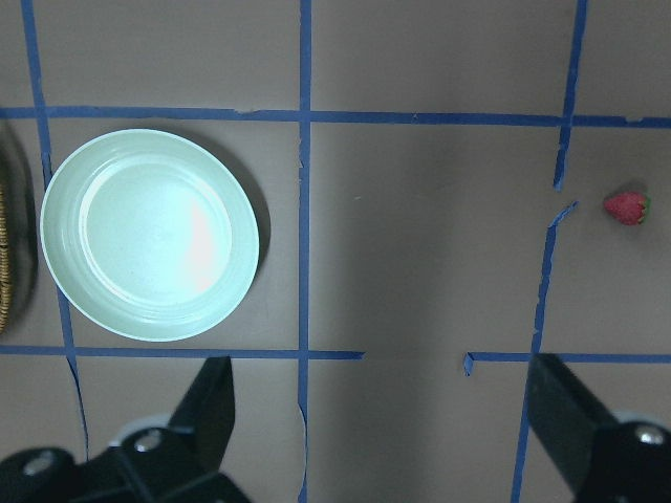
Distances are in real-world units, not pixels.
I'm wondering how far the spot at (94, 166) is from the spot at (22, 221). Use a full sentence.
=> The spot at (94, 166) lies at a distance from the spot at (22, 221) of about 9.7 cm.
How much extra distance from the camera does the spot at (491, 335) have compared with the spot at (123, 63)? Use a full sentence.
=> Taking the spot at (123, 63) as the reference, the spot at (491, 335) is farther away by 7.1 cm.
In three-dimensional space, how far apart are the spot at (491, 335) and the spot at (123, 63)? Use a full sentence.
=> The distance from the spot at (491, 335) to the spot at (123, 63) is 42.7 cm.
From the camera, how far is the spot at (214, 466)? Use a full sentence.
=> The range from the camera to the spot at (214, 466) is 12.3 cm.
How far apart are the spot at (214, 466) and the spot at (430, 42) in real space, point to point? Use a full sentence.
=> The distance separating the spot at (214, 466) and the spot at (430, 42) is roughly 39.4 cm.
I'm checking: the spot at (139, 224) further than 26 cm from the camera? Yes or no?
=> Yes
